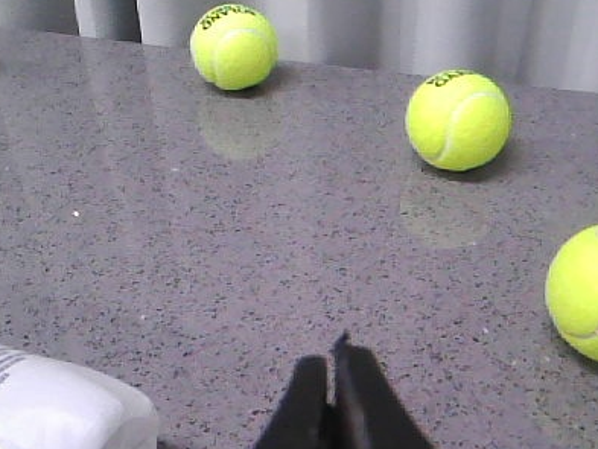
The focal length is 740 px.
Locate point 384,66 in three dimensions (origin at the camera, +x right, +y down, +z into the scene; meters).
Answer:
(0.076, -0.141, 0.656)

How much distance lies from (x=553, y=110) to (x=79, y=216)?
35.9cm

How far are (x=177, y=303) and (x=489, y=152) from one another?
0.222 m

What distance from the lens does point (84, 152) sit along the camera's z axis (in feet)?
1.724

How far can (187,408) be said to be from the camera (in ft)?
1.090

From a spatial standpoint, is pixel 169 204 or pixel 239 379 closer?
pixel 239 379

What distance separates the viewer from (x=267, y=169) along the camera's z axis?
50.2 cm

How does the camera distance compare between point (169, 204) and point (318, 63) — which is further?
point (318, 63)

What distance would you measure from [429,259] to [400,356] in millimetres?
80

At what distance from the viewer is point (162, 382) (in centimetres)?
34.5

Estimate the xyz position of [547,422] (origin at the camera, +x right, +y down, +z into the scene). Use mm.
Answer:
(107, 85, 320)

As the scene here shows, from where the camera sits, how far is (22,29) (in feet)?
2.407

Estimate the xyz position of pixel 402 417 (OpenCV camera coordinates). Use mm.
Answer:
(13, 24, 93)

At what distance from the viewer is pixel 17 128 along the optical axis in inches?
21.99

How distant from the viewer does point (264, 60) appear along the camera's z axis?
583mm

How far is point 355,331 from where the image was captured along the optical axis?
36.9 cm

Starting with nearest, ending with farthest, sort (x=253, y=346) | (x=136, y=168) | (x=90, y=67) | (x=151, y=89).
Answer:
(x=253, y=346), (x=136, y=168), (x=151, y=89), (x=90, y=67)

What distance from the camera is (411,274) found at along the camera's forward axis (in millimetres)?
405

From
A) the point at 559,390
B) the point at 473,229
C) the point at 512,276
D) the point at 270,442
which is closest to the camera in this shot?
the point at 270,442

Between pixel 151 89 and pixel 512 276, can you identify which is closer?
pixel 512 276

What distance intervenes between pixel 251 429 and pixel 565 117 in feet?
1.204

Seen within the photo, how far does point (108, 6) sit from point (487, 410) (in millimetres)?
529

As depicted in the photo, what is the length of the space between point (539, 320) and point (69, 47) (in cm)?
50.7
